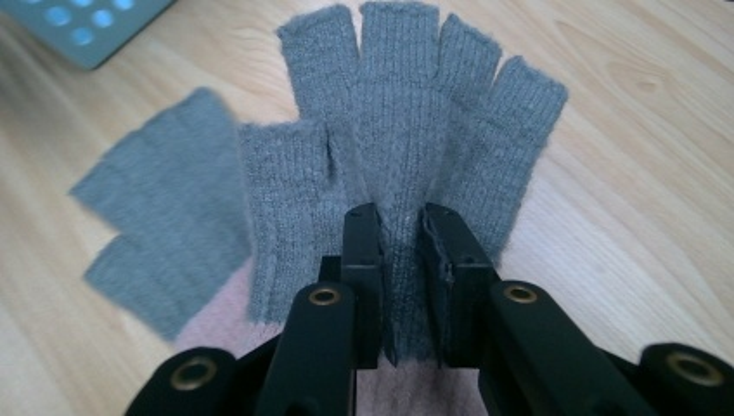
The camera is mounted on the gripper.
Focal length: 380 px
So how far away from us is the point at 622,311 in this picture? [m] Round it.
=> 0.18 m
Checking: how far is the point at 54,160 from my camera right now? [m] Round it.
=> 0.21 m
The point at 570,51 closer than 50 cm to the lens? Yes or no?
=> Yes
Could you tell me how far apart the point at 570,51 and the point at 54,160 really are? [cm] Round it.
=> 31 cm
